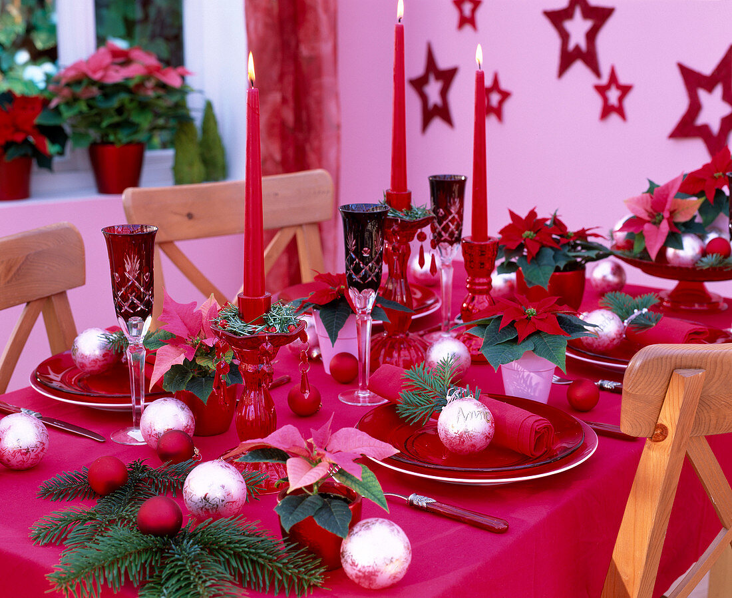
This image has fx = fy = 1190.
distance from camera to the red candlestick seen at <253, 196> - 1.15 m.
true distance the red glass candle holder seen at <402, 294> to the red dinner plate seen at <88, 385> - 0.41 m.
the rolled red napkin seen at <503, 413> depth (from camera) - 1.24 m.
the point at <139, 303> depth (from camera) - 1.28 m.
